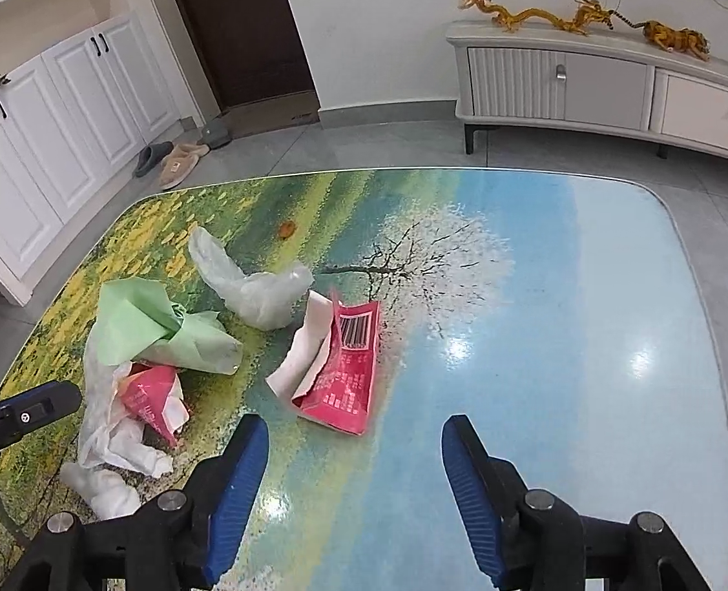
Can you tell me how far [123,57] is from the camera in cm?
164.7

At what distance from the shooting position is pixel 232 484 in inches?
3.17

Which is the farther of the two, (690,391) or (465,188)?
(465,188)

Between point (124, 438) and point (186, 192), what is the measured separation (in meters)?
0.321

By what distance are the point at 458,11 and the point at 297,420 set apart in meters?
1.437

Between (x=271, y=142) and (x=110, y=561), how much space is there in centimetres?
181.5

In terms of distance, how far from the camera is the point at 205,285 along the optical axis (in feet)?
0.945

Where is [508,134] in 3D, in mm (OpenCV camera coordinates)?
(525, -594, 1304)

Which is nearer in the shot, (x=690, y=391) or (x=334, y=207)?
(x=690, y=391)

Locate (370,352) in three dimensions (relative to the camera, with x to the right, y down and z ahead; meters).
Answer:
(0.003, 0.028, 0.196)

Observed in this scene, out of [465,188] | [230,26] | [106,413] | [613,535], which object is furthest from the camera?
[230,26]

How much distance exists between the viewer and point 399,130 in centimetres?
147.1

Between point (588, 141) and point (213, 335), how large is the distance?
4.769 ft

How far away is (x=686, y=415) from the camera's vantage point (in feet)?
0.473

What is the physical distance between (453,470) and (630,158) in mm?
1434

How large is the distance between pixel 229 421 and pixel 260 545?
7.3 centimetres

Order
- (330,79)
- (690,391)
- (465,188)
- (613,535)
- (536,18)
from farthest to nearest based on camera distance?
1. (330,79)
2. (536,18)
3. (465,188)
4. (690,391)
5. (613,535)

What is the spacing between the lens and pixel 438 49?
4.062ft

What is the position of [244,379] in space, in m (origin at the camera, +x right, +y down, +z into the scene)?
(-0.070, 0.048, 0.221)

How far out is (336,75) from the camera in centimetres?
143.8

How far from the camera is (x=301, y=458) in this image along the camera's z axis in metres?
0.180

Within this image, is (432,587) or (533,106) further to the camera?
(533,106)

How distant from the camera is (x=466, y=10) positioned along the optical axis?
3.559ft
